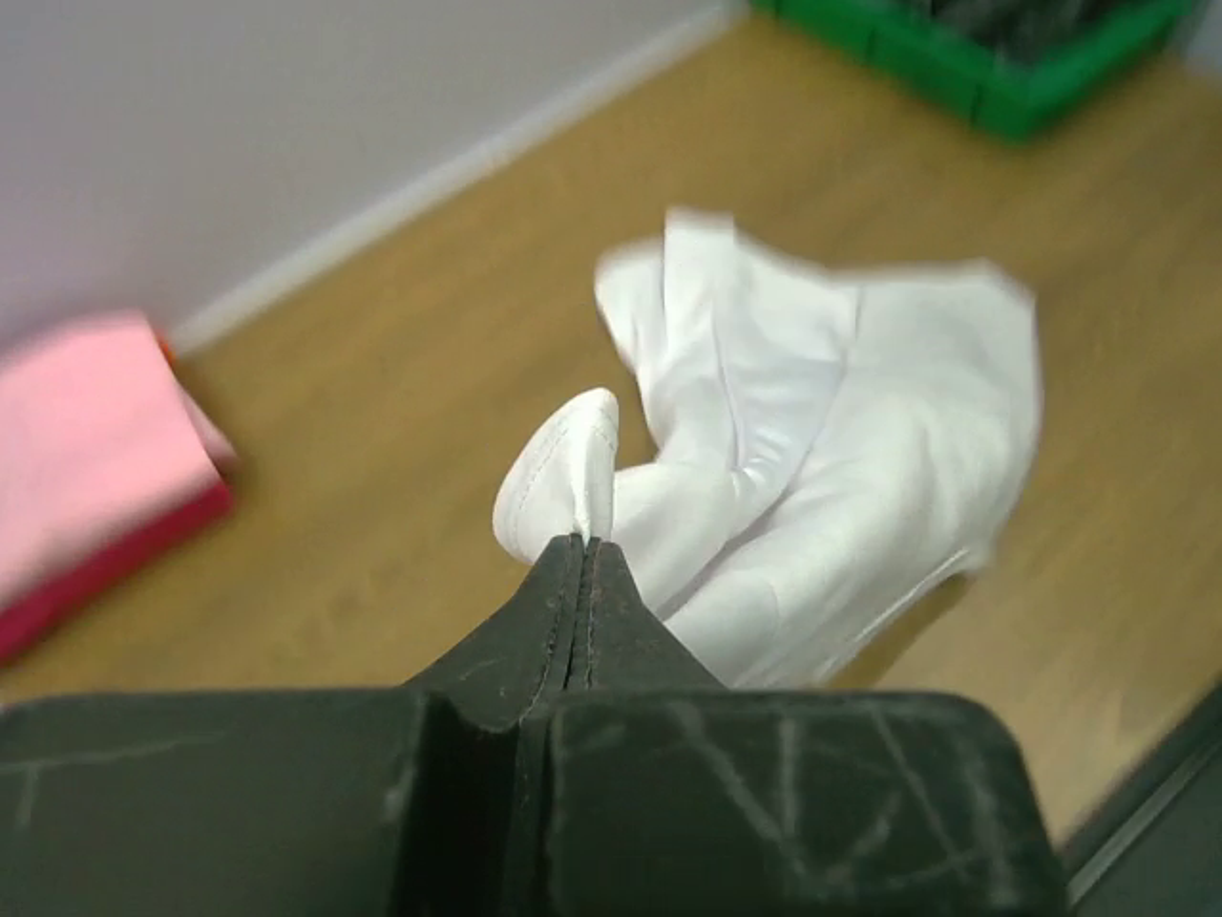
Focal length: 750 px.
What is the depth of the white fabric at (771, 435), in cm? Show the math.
True span ≈ 26.7 cm
Edges: (637, 376), (995, 535)
Span in pixels = √((995 − 637)² + (535 − 376)²) = 392 px
Depth = focal length × true span ÷ span in pixels = 750 × 26.7 ÷ 392 = 51.1 cm
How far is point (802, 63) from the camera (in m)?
0.72
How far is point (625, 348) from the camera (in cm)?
58.7
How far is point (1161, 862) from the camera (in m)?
0.39
